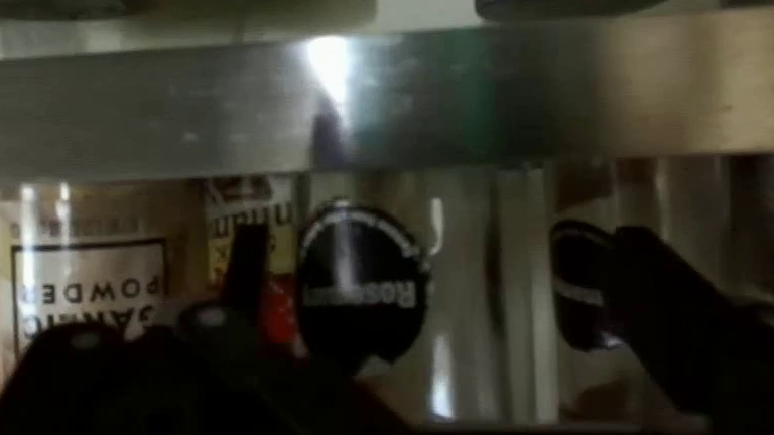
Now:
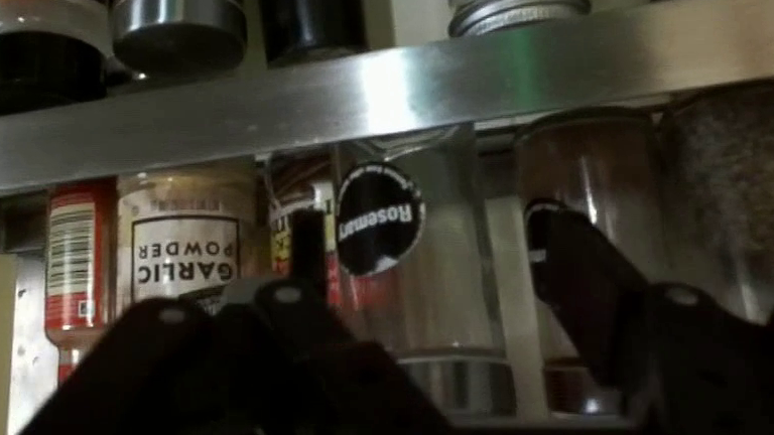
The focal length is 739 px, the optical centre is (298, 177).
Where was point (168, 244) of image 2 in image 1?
[67, 286]
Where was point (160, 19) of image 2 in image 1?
out of view
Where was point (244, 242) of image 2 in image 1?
[174, 266]
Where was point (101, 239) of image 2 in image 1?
out of view
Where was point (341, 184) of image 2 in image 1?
[309, 225]
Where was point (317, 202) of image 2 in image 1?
[273, 205]
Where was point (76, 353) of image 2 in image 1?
out of view
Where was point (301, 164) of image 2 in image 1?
hidden
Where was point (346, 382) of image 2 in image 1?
on the gripper
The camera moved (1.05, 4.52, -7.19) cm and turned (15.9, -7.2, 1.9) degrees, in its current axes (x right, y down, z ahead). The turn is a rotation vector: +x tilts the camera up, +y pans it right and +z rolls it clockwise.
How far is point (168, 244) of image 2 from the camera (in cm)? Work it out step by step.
Match in image 1: (67, 286)
Lens distortion: small
With the camera's turn undone = (67, 286) rotated by (-15.9, 7.2, -1.9) degrees = (159, 510)
Shift in y = 510 − 244 = 266 px
Pixels from centre = 510 − 177 = 333 px
Depth = (focal length × move down − pixels from centre × move ahead) / shift = (739 × 4.52 − 333 × (-7.19)) / 266 = (3340.28 − (-2394.27)) / 266 = 5734.55 / 266 = 21.6 cm
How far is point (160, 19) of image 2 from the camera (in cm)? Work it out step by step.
Match in image 1: out of view, so can't triangulate
Depth by eye ≈ 23.0 cm
